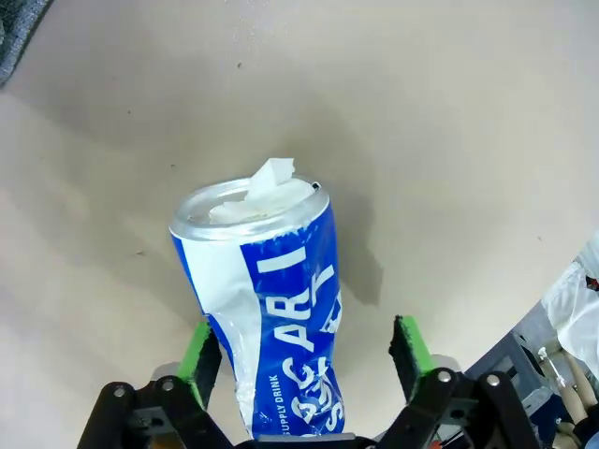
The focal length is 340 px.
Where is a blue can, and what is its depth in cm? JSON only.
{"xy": [263, 275], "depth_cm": 9.3}
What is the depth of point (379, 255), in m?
0.149
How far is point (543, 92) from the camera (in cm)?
12.0
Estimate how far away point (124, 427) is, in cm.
7.5
